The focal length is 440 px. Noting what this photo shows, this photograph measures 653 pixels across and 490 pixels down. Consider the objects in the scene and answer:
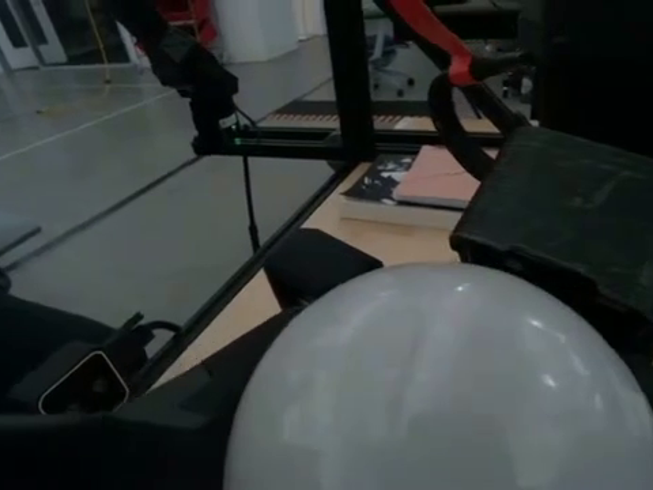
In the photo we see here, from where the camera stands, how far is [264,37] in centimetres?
448.8

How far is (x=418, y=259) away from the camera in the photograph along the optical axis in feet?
1.274

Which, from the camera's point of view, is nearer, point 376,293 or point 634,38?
point 376,293

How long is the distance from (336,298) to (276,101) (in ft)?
11.353

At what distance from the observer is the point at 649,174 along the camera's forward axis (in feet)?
0.285

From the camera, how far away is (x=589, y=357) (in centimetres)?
5.9

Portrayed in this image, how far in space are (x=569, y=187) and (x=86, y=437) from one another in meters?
0.094

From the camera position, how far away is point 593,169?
9.1 cm

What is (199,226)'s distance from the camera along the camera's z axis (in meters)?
2.021

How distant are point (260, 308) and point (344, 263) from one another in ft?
0.731

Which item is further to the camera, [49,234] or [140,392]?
[49,234]

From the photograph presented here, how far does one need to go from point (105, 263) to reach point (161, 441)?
203.0 cm

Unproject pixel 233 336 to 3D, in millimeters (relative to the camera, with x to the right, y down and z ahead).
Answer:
(-69, 69, 340)

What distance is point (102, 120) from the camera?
3751mm

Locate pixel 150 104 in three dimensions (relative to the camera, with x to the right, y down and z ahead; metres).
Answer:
(-1.528, -1.233, 4.009)

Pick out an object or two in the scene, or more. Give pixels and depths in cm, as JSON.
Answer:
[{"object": "lightbulb", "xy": [452, 381], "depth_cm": 5.7}]

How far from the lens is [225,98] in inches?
26.21
